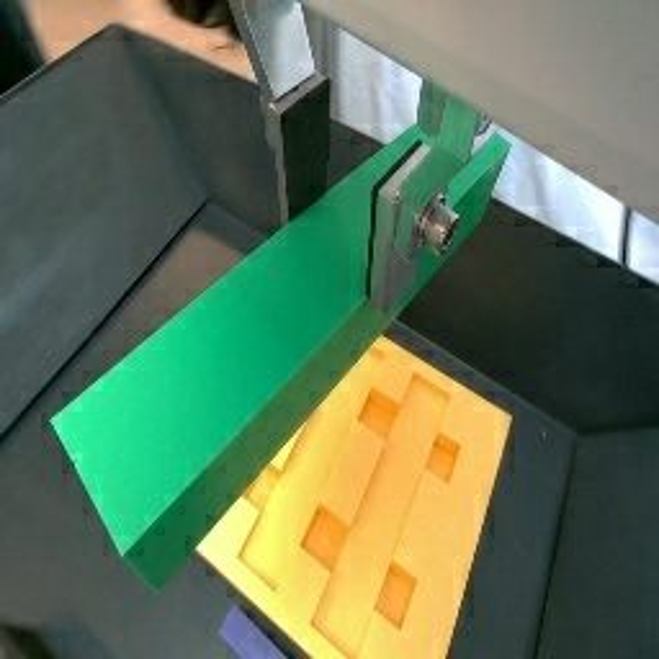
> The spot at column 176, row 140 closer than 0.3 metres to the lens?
No
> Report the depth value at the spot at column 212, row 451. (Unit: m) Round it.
0.11 metres
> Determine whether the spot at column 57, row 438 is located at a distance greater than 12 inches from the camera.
Yes
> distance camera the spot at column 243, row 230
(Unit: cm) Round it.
57 centimetres
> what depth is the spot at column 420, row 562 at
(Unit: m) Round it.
0.33 metres
